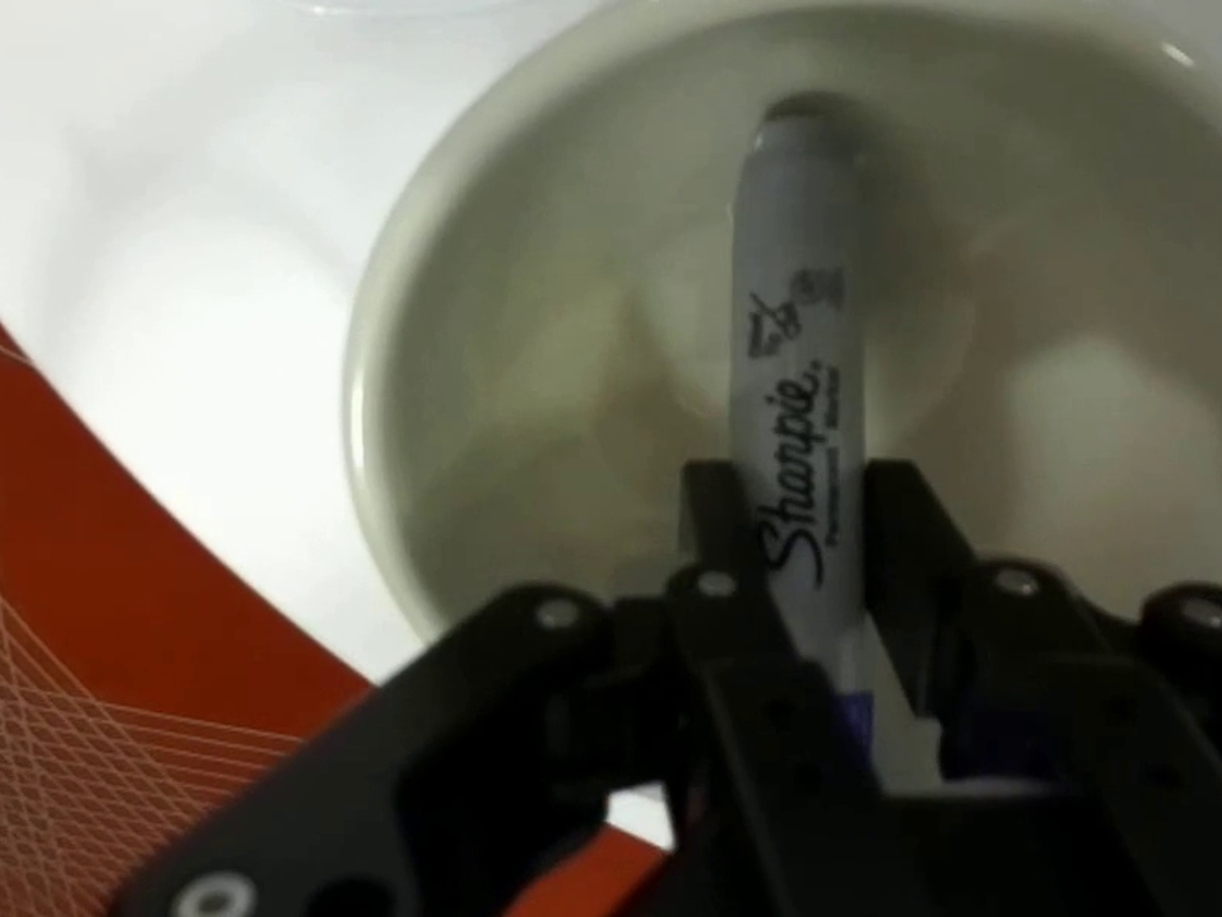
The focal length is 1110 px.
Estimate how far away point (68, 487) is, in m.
0.543
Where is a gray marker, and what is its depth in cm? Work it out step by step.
Location: (798, 320)
Opposite edges: (731, 434), (863, 432)
Apparent size = √((863 - 731)² + (434 - 432)²) = 132 px
Real size ≈ 1.9 cm
Distance = focal length × real size / apparent size = 1110 × 1.9 / 132 = 16.0 cm
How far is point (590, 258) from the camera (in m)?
0.176
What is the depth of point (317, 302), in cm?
20.8
